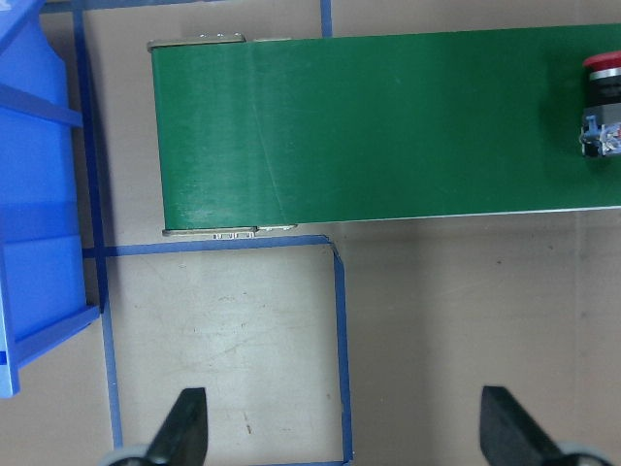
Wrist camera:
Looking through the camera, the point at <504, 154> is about 37.4 centimetres away.
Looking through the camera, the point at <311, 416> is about 46.7 centimetres away.
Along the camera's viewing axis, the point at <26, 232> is 36.3 centimetres out.
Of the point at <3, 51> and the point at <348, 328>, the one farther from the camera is the point at <348, 328>.
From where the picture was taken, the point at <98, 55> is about 43.6 centimetres away.
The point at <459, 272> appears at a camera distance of 45.2 centimetres.
